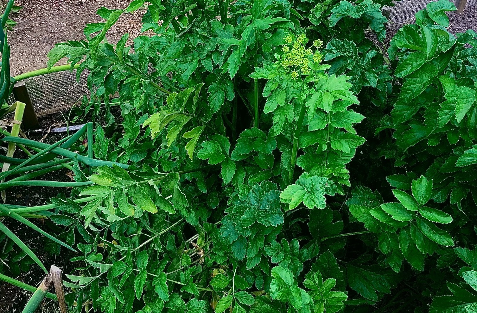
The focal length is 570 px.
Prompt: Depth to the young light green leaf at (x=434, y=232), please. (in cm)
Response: 127.7

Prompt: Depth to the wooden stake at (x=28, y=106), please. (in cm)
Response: 210.9

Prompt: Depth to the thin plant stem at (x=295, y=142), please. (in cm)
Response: 136.8

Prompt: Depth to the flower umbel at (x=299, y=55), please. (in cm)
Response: 118.6

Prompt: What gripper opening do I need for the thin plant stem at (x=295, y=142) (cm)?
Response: 1.2

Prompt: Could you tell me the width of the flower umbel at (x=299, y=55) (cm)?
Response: 9.5

